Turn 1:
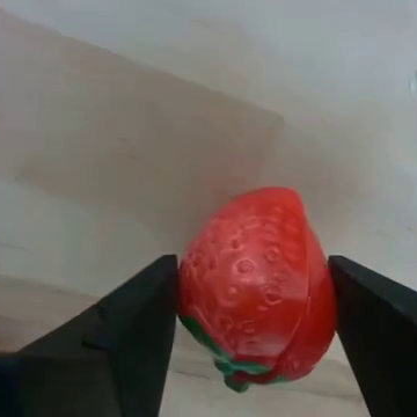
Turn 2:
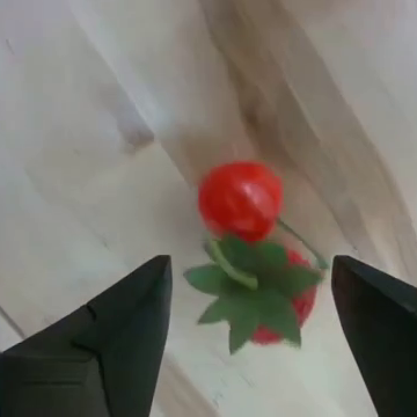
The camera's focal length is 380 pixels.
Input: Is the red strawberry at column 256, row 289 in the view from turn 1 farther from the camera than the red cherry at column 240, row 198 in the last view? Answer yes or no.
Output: No
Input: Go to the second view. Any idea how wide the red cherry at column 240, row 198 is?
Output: About 2.5 centimetres
